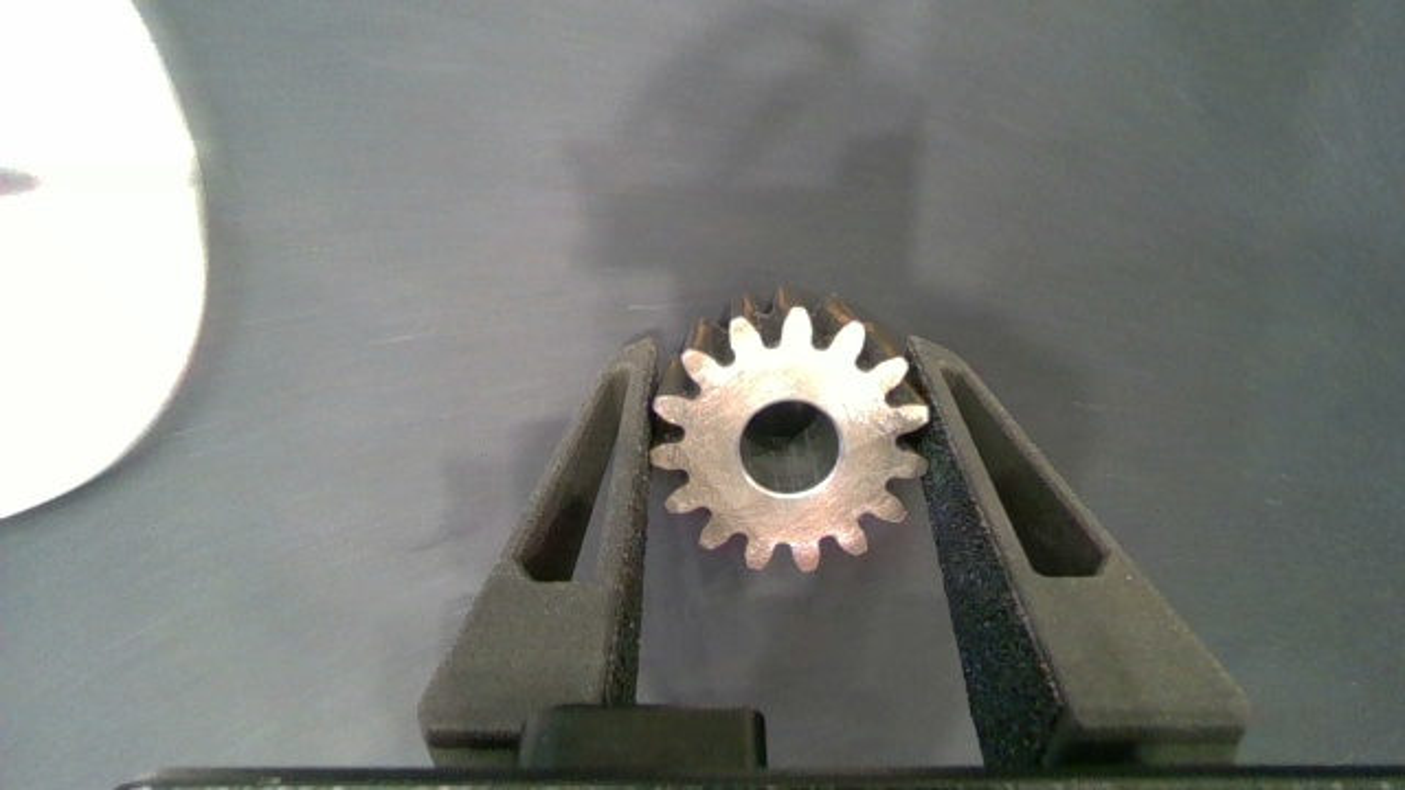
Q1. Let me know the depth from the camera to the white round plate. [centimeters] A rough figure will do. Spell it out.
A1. thirteen centimetres

